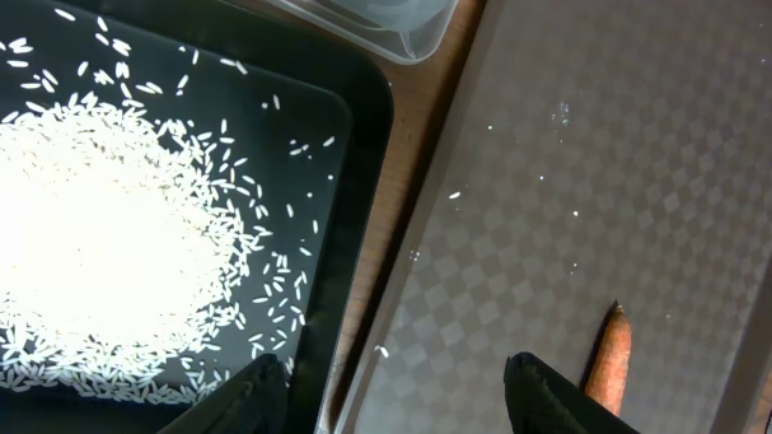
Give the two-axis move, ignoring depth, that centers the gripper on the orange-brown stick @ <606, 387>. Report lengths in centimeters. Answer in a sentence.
Shift it 13 cm right and 13 cm down.

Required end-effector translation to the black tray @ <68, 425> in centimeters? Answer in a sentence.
That's 14 cm left, 8 cm down and 5 cm forward.

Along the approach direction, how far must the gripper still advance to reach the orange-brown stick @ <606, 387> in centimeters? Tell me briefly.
Approximately 11 cm.

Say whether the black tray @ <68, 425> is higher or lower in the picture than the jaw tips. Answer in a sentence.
The black tray @ <68, 425> is lower in the picture.

